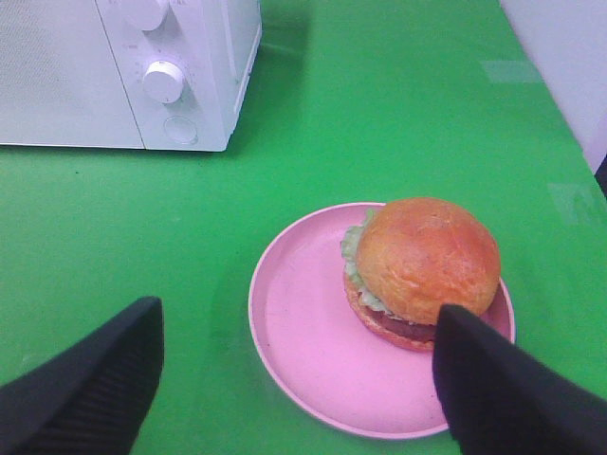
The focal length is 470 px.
**From the camera's point of view, is the pink plate at (303, 323) more than 52 cm away?**
Nope

**Give me the depth of pixel (241, 216). No need to be exact.**
47 cm

**Given 39 cm, is pixel (382, 118) nearer the camera than that?**
Nope

